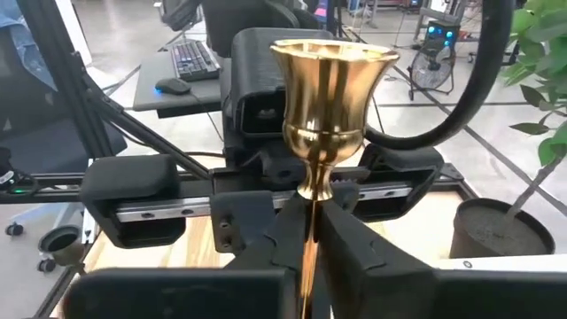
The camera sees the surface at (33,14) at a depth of 397 millimeters.
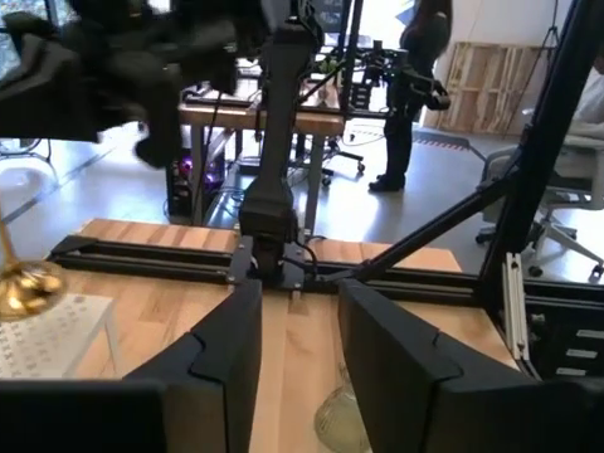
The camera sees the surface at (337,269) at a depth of 751 millimeters.
